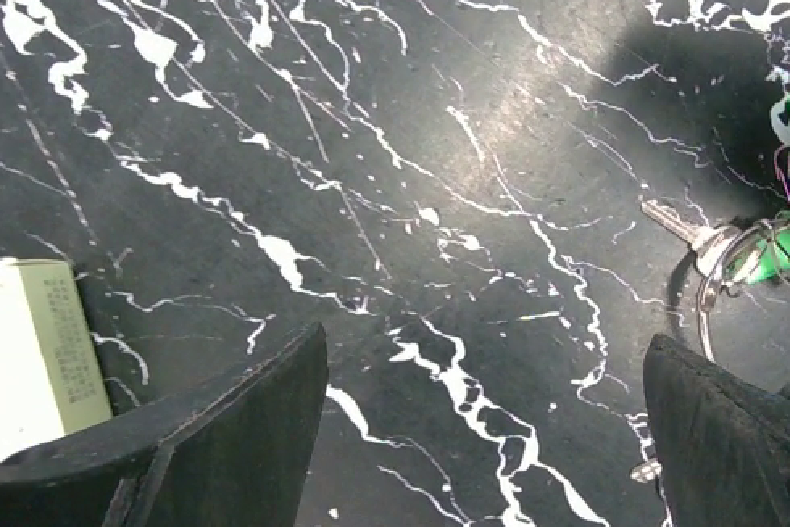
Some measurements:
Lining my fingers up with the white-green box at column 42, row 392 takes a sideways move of 177mm left.
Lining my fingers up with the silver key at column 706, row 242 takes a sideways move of 99mm right.
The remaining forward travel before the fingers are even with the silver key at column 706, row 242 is 105mm.
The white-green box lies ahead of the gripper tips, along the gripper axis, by 39mm.
